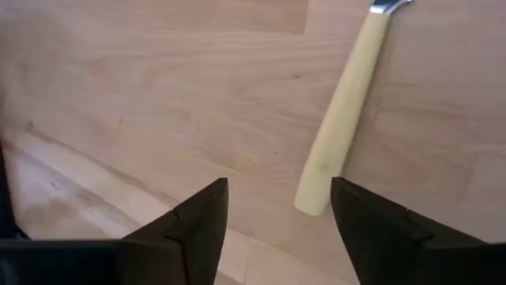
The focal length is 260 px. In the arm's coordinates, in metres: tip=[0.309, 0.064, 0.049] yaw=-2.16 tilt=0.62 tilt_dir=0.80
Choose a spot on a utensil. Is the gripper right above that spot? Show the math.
Utensil: at (341, 119)
Where the gripper would land: (321, 158)
Offset right in the picture ≈ 0.008 m
Offset up in the picture ≈ 0.024 m
Picture right, in the arm's axes = (cos(yaw), sin(yaw)) = (cos(-2.16), sin(-2.16)) = (-0.556, -0.831)
Picture up, in the arm's axes = (-sin(yaw), cos(yaw)) = (0.831, -0.556)
Move = offset right × picture right + offset up × picture up = 0.008 × (-0.556, -0.831) + 0.024 × (0.831, -0.556) = (0.015, -0.020) m
Goal = tip + move = (0.309, 0.064) + (0.015, -0.020) = (0.324, 0.044) m
Distance to move = √(0.015² + (-0.020)²) = 0.025 m
Lined up (within 0.02 m)? 0.025 ≥ 0.02, so no
